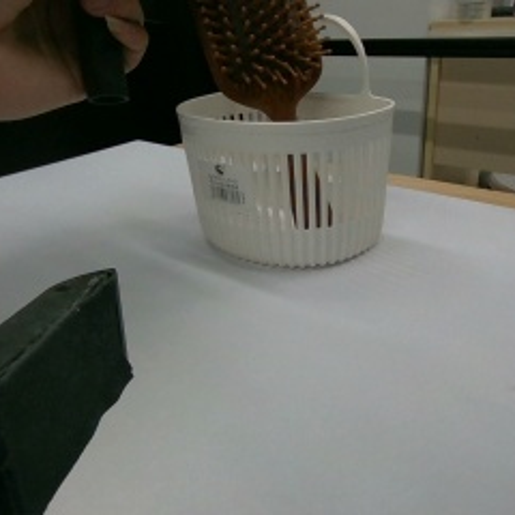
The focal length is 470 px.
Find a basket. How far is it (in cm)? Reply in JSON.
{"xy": [286, 177], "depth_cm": 29.0}
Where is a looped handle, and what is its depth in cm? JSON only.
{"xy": [359, 50], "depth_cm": 33.3}
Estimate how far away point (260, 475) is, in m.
0.181
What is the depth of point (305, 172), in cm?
28.9
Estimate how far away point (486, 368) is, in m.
0.229
